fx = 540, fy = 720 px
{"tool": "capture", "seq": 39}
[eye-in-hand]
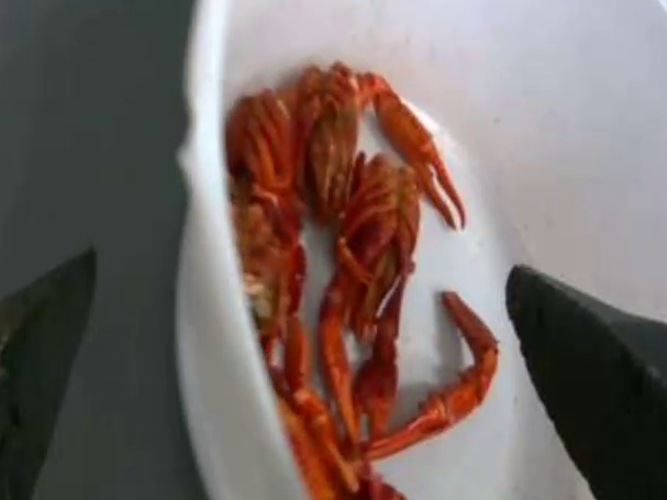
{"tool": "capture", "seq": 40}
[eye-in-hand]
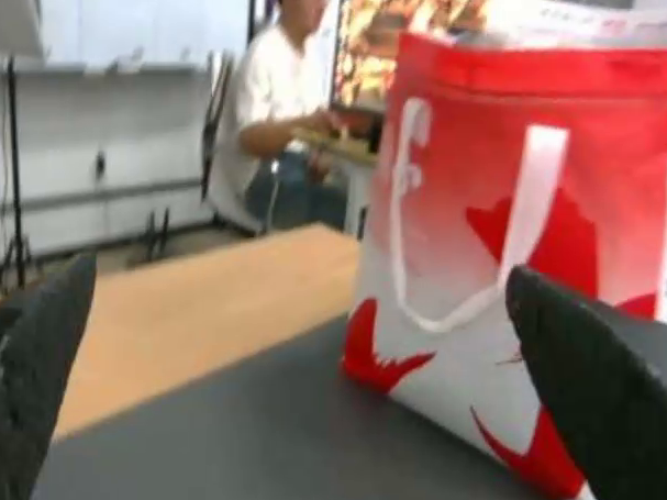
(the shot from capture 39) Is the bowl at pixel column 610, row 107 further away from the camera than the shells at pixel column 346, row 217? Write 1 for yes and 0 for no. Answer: 1
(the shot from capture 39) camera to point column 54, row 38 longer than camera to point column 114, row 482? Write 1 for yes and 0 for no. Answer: 1
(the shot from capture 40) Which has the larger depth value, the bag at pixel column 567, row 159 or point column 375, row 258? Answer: Point column 375, row 258
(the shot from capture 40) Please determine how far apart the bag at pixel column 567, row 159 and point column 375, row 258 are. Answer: 7 inches
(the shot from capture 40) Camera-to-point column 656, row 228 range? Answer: 16 inches
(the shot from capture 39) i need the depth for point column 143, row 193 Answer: 8 inches
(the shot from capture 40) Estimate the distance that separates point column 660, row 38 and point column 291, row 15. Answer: 76 inches
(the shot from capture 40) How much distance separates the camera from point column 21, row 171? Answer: 105 inches
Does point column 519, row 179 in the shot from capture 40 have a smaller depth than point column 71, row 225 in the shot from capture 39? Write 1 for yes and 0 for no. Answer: 0
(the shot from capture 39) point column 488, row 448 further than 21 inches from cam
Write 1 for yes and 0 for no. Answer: 0
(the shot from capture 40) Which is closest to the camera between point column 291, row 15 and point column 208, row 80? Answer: Point column 291, row 15
